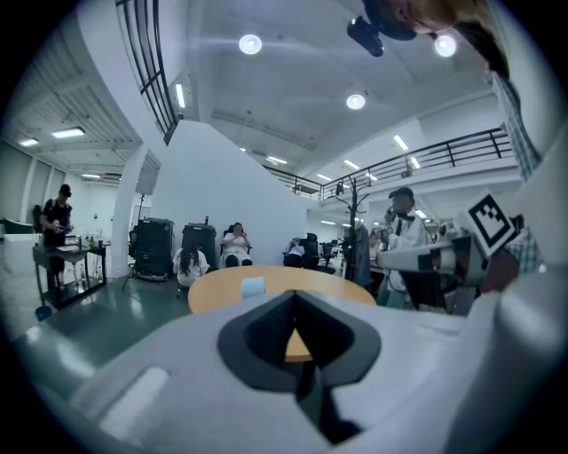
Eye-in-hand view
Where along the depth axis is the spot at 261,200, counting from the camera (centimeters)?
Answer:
286.7 cm
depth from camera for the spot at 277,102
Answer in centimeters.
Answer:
323.2 cm
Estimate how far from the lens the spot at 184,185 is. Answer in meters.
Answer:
2.065 m
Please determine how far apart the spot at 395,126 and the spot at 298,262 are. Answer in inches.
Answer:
162.4 in
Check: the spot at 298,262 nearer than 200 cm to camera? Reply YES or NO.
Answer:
NO
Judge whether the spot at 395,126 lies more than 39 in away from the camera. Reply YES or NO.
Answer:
YES
